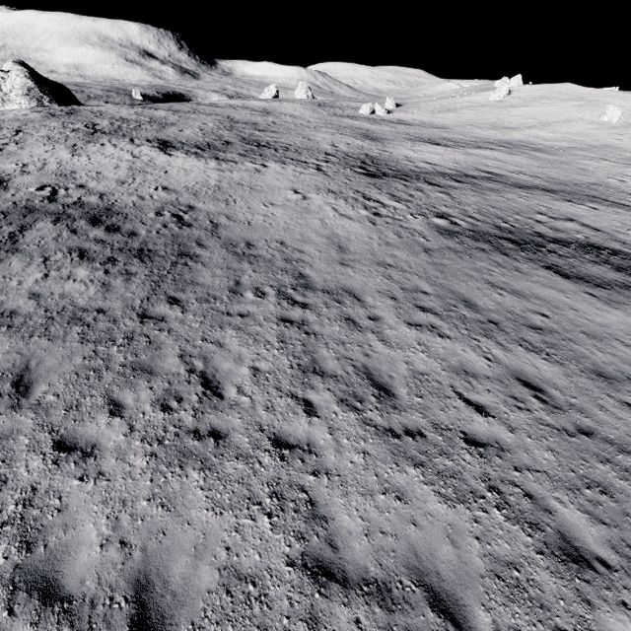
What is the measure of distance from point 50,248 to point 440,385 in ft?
47.8

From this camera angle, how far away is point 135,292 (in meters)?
10.2

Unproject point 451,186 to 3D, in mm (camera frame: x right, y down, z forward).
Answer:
(11172, -10603, 26000)

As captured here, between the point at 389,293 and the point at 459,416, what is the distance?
17.3ft

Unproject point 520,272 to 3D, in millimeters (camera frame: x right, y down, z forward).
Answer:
(8992, -1885, 13867)

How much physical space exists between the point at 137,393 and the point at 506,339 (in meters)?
10.4

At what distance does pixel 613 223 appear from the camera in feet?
70.0

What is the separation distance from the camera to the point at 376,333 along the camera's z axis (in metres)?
9.55

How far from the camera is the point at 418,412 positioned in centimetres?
732

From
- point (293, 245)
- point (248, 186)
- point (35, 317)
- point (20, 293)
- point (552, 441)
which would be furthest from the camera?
point (248, 186)

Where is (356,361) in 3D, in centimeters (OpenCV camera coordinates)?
(111, 124, 852)

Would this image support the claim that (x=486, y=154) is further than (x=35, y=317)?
Yes

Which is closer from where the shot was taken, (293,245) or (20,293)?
(20,293)

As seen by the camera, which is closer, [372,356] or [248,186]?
[372,356]

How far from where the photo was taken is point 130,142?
97.0 feet

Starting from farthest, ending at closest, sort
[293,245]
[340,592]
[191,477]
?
1. [293,245]
2. [191,477]
3. [340,592]

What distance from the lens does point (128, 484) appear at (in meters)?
5.55

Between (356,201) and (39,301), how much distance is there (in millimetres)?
16939

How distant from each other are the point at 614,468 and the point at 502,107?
82.4 meters

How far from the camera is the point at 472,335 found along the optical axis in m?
9.88

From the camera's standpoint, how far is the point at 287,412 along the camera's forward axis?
7.02 metres

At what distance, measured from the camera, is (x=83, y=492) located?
17.7ft

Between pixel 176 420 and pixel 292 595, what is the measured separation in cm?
380
